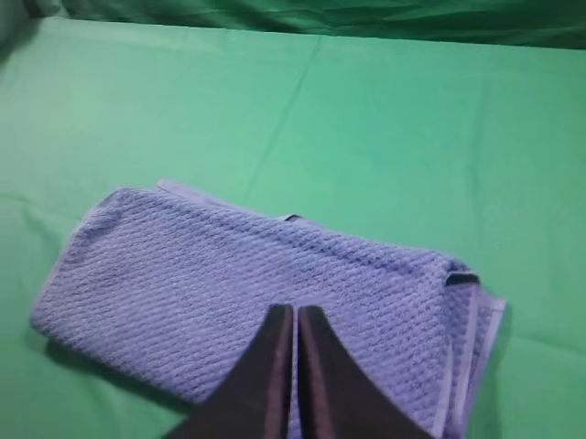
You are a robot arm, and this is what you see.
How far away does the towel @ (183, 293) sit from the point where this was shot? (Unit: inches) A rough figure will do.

17 inches

